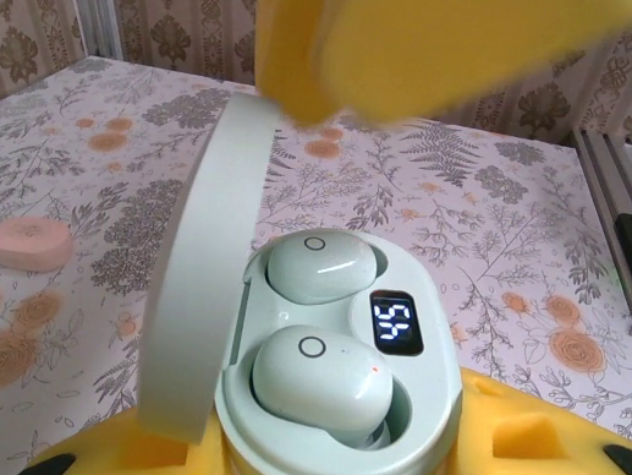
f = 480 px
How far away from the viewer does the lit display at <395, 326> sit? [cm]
Around 8.4 centimetres.
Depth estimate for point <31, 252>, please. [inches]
It's 14.0 inches away.
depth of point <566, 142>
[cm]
The camera is 64.8 centimetres from point <566, 142>.
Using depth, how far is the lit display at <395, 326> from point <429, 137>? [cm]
Straight line: 54.5 centimetres.
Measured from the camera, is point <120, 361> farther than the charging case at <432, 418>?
yes
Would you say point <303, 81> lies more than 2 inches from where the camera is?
yes
